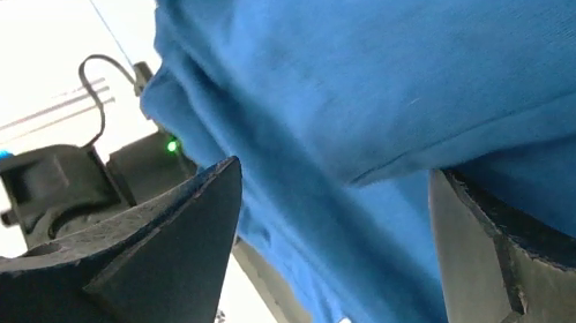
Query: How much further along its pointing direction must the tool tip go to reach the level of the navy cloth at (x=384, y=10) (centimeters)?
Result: 0.6 cm
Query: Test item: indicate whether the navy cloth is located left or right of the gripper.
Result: right
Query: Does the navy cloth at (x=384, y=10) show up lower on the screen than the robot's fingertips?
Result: no
